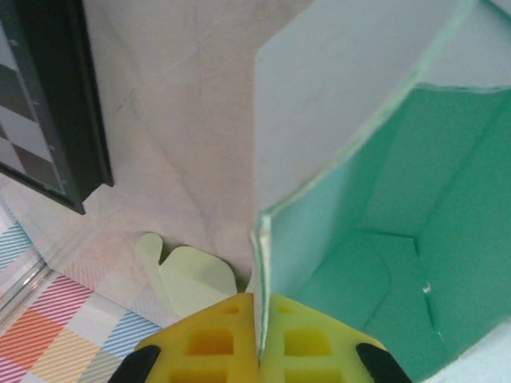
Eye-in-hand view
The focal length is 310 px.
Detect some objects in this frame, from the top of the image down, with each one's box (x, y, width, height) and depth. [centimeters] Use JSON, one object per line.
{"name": "black checkered board", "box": [0, 24, 62, 168], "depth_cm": 24.8}
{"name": "colorful checkered cloth", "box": [0, 273, 160, 110], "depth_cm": 63.0}

